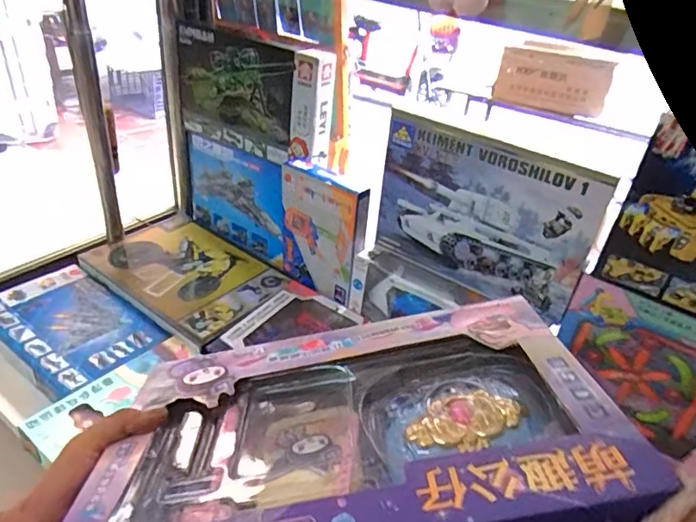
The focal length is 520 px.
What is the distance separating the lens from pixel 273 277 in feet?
4.553

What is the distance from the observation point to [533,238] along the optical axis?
101.9 cm

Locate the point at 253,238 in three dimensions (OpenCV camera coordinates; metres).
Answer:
(-0.276, -0.067, 1.521)

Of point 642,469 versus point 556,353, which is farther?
point 556,353

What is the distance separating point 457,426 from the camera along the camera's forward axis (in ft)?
1.172

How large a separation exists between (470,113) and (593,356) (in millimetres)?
1771

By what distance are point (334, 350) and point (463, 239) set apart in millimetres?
738

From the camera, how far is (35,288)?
127.4cm

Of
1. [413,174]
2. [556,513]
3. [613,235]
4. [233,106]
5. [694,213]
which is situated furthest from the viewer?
[233,106]

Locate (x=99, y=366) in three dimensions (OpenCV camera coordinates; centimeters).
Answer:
(-53.9, 22.9, 112.8)

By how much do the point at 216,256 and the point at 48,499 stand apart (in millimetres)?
1142

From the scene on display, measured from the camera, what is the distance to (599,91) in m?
2.276

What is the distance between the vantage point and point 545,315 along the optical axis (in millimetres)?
1072

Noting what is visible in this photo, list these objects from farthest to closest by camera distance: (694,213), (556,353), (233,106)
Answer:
(233,106), (694,213), (556,353)

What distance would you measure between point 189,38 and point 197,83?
0.373 feet

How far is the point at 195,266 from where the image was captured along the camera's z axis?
1400 millimetres

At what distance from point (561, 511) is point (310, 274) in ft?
3.632

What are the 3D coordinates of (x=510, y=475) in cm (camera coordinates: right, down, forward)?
(8.6, 11.4, 27.7)

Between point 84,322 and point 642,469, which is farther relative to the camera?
point 84,322

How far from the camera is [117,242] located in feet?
4.697

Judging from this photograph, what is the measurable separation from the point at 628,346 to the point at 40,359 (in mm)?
1204

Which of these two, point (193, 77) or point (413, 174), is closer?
point (413, 174)

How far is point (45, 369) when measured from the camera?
1.089m
